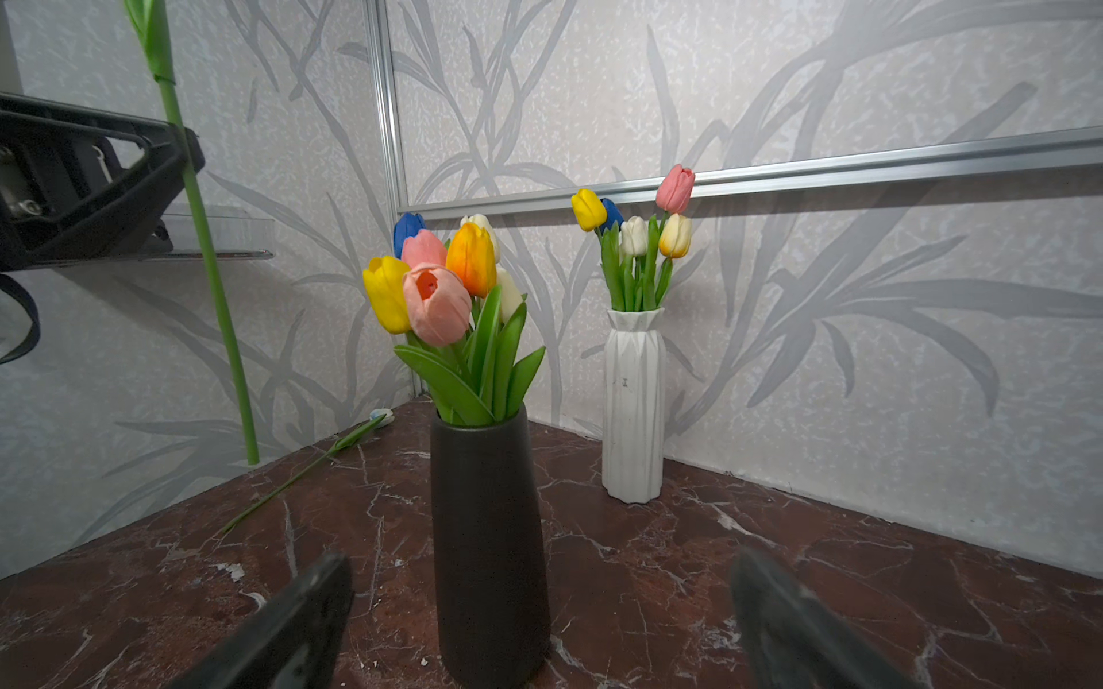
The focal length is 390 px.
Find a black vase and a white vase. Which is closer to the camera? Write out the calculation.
Black vase: pixel (488, 541), depth ≈ 27.9 cm
White vase: pixel (633, 345), depth ≈ 47.1 cm
Compare the depths: 27.9 < 47.1
Closer to the camera: black vase
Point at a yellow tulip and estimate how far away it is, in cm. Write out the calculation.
Location: (385, 274)
Edge pixels: (386, 256), (386, 329)
Size in the image = 329 − 256 = 73 px
True size ≈ 4.1 cm
Depth = focal length × true size / size in the image = 390 × 4.1 / 73 = 21.9 cm
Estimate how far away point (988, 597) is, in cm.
37.2
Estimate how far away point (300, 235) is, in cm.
74.3
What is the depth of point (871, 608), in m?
0.365
